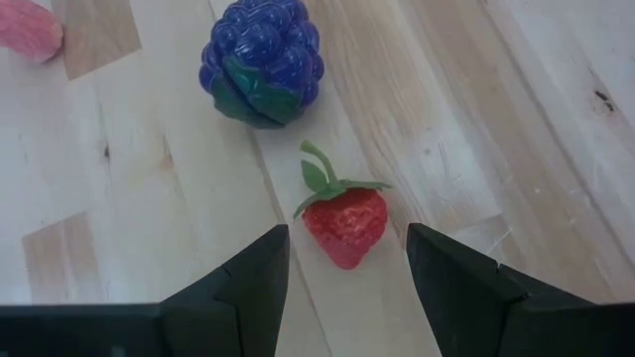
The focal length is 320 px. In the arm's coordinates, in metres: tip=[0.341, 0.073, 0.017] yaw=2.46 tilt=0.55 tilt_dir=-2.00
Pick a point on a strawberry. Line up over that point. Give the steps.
Strawberry: at (344, 225)
Spot straight below the gripper: (350, 235)
Error right in the image ≈ -0.002 m
Error up in the image ≈ 0.004 m
Image right, in the arm's axes = (cos(yaw), sin(yaw)) = (cos(2.46), sin(2.46)) = (-0.777, 0.630)
Image up, in the arm's axes = (-sin(yaw), cos(yaw)) = (-0.630, -0.777)
Move = error right · image right + error up · image up = -0.002 · (-0.777, 0.630) + 0.004 · (-0.630, -0.777) = (-0.001, -0.004) m
Goal = tip + move = (0.341, 0.073) + (-0.001, -0.004) = (0.340, 0.069) m
Distance to move = √((-0.001)² + (-0.004)²) = 0.004 m
Lined up before moving (within 0.02 m)? 0.004 < 0.02, so yes
